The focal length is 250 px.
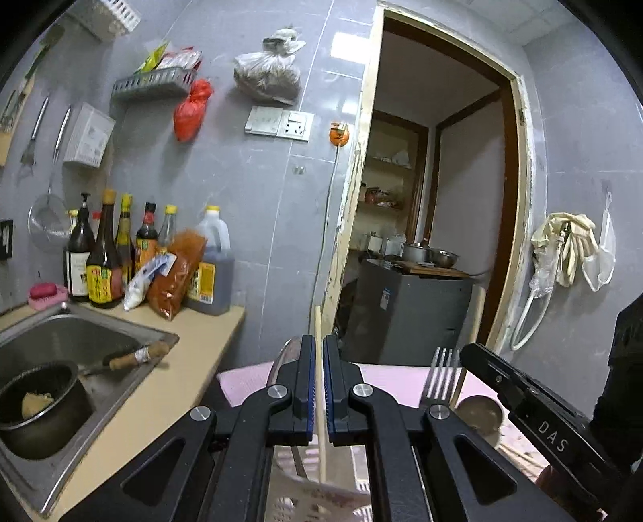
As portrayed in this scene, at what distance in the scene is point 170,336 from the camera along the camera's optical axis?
39.2 centimetres

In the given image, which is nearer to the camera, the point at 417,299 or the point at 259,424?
the point at 259,424

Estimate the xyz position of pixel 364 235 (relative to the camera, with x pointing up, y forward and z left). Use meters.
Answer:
(0.351, 1.918, -0.374)

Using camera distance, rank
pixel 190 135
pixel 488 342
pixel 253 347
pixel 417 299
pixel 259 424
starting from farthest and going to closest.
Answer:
pixel 417 299 > pixel 488 342 > pixel 253 347 > pixel 190 135 > pixel 259 424

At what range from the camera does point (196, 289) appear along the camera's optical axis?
525 mm

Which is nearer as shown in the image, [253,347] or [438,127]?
[253,347]

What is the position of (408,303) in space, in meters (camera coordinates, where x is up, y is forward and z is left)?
(-0.108, 1.077, -0.418)

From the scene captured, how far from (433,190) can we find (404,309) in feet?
3.794

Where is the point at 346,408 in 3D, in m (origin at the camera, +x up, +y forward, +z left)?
(-0.042, 0.072, -0.009)

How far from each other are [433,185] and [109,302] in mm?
2047

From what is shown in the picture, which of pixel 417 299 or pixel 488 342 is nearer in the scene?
pixel 488 342

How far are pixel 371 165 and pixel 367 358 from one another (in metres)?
1.527

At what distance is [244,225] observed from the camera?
60.1 centimetres

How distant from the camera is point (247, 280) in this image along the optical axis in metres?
0.631

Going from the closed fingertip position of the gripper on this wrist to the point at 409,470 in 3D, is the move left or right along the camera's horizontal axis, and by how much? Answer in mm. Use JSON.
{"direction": "right", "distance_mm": 22}

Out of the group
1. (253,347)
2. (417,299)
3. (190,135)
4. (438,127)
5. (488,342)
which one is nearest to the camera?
(190,135)

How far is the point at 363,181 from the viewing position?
75.50 inches

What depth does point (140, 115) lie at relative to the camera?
48.7 cm

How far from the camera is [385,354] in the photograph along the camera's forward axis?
113.1 cm

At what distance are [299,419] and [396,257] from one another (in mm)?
1675

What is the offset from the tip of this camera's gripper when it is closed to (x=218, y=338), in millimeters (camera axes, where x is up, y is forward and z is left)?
(-79, 317, 192)

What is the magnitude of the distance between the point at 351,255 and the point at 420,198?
0.753 meters

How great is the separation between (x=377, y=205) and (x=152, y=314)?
1.817m

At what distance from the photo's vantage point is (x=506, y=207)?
0.775 metres

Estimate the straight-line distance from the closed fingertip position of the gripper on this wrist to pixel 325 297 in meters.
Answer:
0.541

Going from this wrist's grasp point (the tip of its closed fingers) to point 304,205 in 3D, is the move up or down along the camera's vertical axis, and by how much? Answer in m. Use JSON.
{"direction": "up", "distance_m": 0.223}

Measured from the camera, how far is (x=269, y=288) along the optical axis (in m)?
0.641
